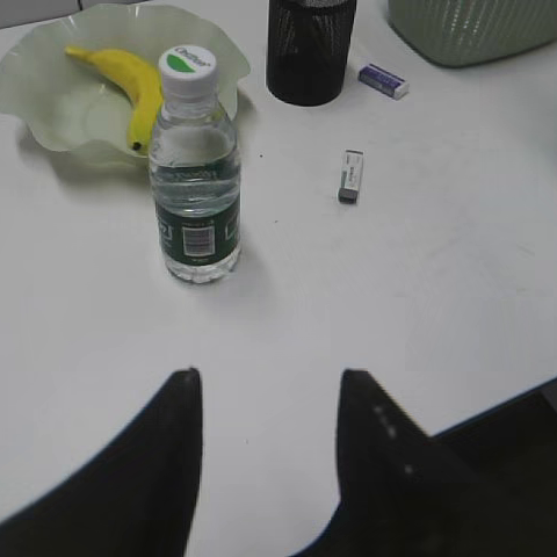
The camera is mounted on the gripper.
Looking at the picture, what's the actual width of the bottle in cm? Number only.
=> 5.5
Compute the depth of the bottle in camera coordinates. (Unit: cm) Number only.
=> 33.5
